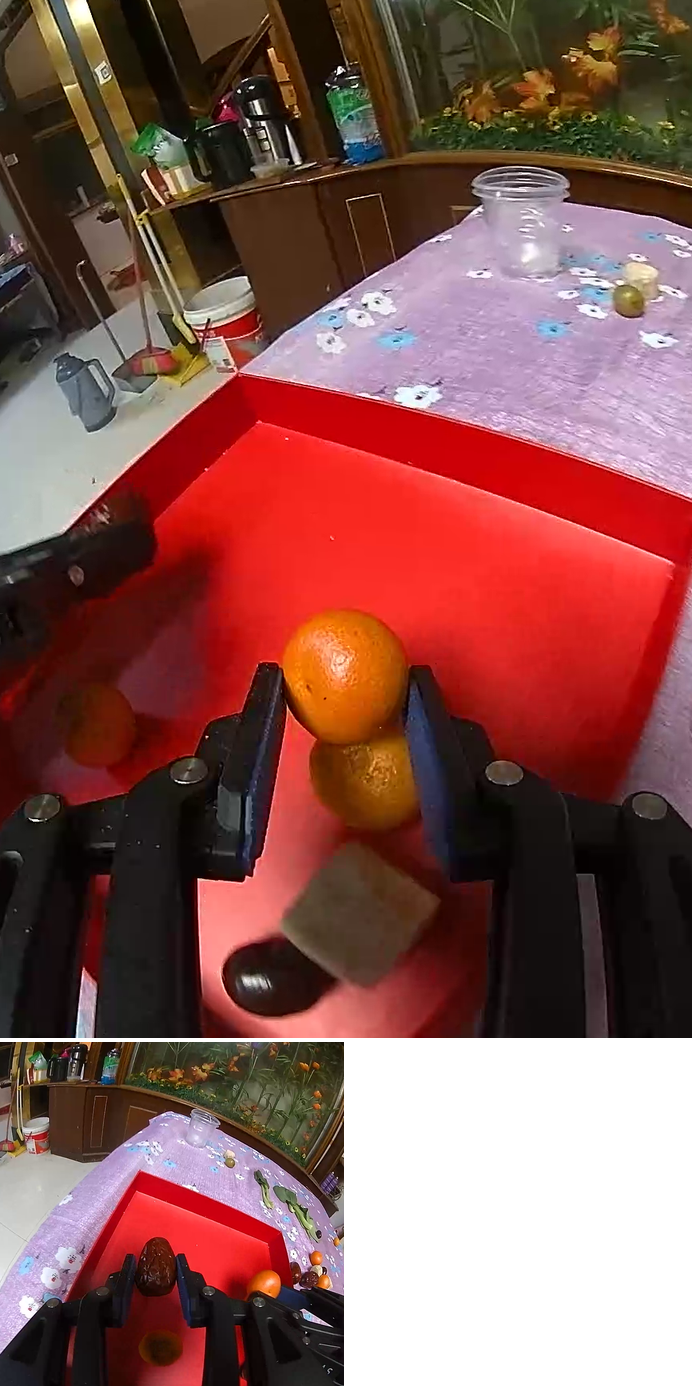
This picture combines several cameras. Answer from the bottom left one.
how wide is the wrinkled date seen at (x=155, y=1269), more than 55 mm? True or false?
false
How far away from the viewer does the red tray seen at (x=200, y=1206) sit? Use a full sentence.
The depth of the red tray seen at (x=200, y=1206) is 0.216 m.
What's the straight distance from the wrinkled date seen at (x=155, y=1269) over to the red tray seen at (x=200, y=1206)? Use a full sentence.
The straight-line distance between the wrinkled date seen at (x=155, y=1269) and the red tray seen at (x=200, y=1206) is 0.138 m.
